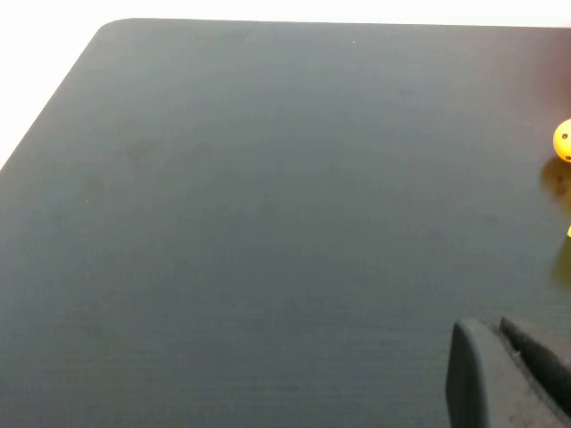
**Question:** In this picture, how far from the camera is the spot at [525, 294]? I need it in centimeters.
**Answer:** 27.4 cm

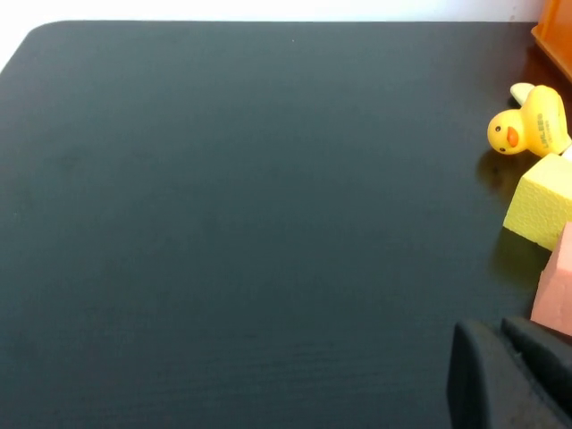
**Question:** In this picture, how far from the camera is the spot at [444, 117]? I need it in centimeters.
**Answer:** 41.1 cm

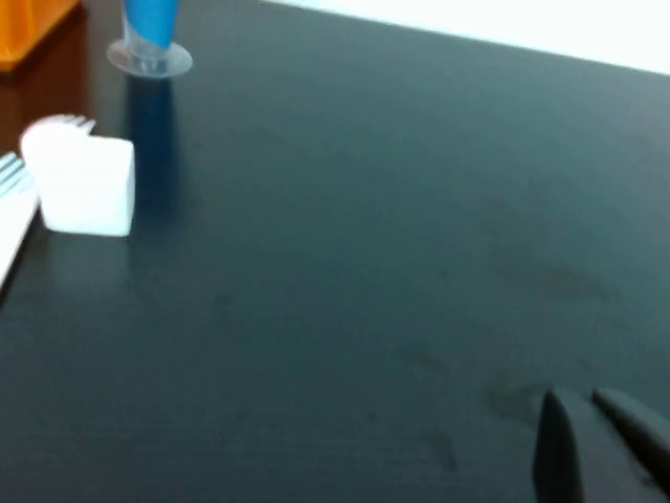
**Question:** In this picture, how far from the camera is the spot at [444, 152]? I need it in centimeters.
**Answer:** 40.5 cm

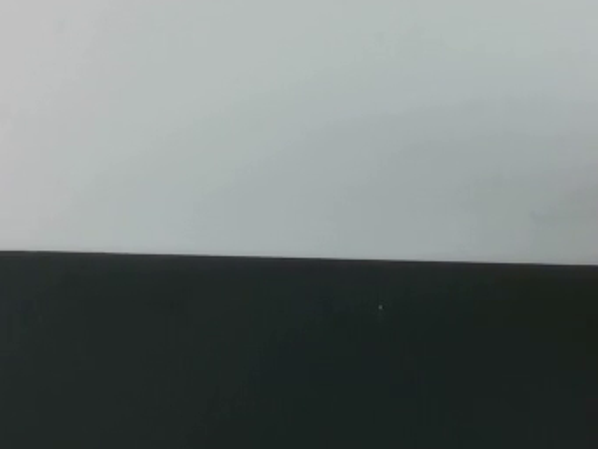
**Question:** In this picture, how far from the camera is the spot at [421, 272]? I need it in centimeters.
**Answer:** 61.8 cm

